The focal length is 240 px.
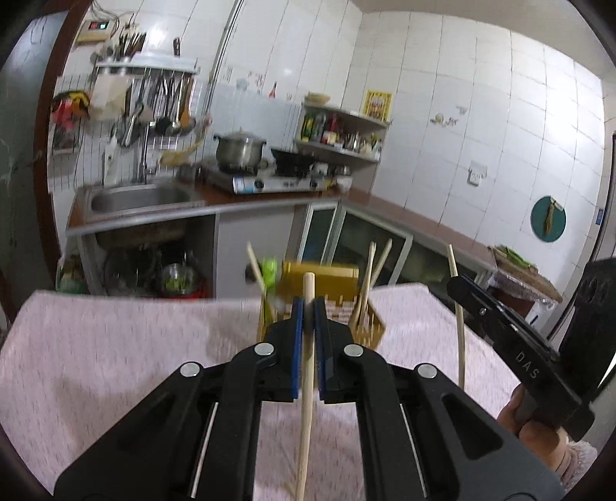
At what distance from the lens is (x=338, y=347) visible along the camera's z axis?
0.081 metres

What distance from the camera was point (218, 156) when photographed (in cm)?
108.7

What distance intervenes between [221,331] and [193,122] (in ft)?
3.946

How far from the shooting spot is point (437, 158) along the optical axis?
1580 mm

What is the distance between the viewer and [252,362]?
6.8 centimetres

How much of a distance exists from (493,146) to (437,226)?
0.799 metres

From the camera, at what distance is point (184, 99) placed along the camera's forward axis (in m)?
0.963

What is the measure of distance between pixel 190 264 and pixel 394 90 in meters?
2.058

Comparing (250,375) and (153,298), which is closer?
(250,375)

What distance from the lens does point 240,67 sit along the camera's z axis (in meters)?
1.148

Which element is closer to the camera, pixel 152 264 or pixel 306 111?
pixel 152 264

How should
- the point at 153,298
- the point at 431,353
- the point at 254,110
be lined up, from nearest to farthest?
the point at 431,353 < the point at 153,298 < the point at 254,110

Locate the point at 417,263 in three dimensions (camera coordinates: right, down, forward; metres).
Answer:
(0.676, 0.106, 1.362)

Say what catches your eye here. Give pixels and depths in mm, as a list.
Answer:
- sink (139, 197): 822 mm
- pale wooden chopstick (306, 385): 106 mm
- pot (239, 150): 1067 mm
- pink floral cloth (116, 347): 252 mm
- yellow slotted utensil holder (327, 278): 309 mm

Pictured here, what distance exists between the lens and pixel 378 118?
1.811 m

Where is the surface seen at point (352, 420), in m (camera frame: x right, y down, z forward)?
(0.061, 0.241, 0.260)

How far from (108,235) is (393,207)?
69.13 inches

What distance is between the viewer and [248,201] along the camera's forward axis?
3.326ft
